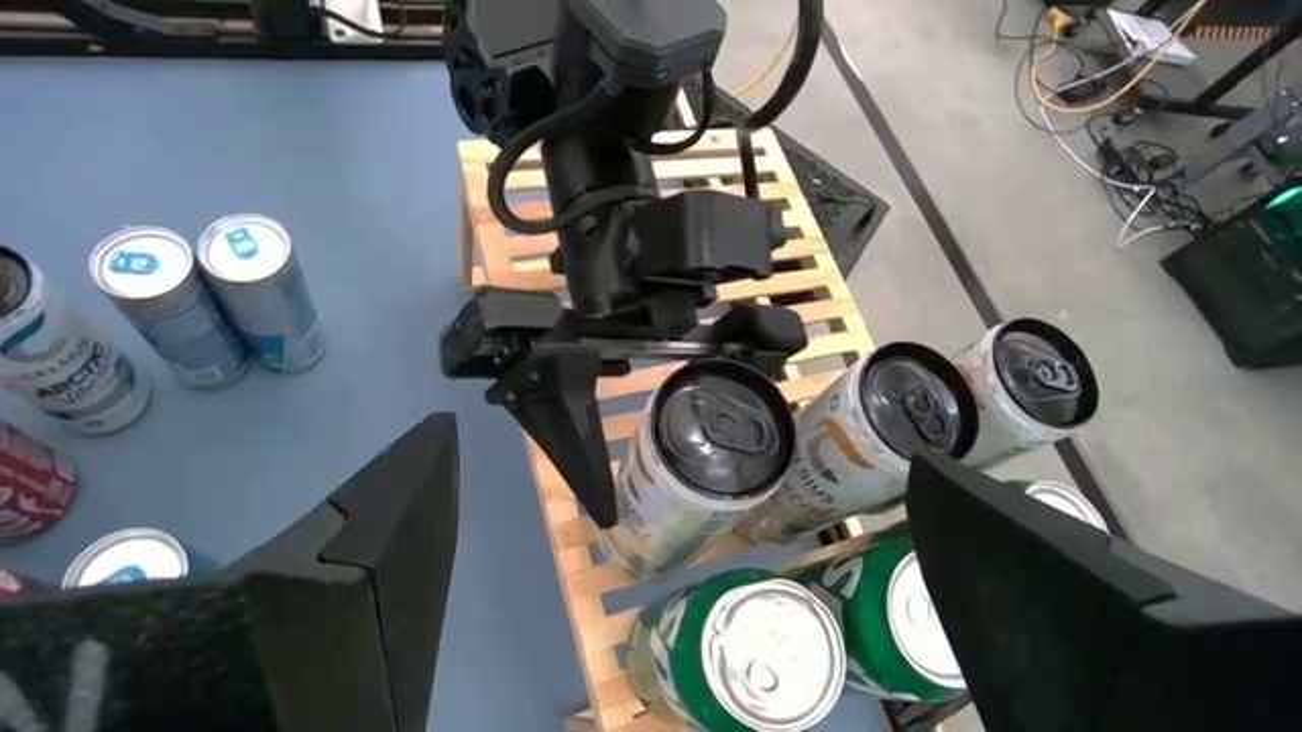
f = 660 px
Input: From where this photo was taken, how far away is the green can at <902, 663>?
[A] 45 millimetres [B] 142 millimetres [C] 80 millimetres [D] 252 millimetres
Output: D
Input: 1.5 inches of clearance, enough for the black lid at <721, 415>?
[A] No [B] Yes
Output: A
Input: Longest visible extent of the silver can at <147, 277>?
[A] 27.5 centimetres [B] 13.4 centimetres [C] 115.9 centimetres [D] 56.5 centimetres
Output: B
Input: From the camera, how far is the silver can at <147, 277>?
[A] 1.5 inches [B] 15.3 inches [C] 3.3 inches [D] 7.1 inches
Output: B
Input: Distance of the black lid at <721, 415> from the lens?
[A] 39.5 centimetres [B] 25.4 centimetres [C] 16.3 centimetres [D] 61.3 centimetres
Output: B
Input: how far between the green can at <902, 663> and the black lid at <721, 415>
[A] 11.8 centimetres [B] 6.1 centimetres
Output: A
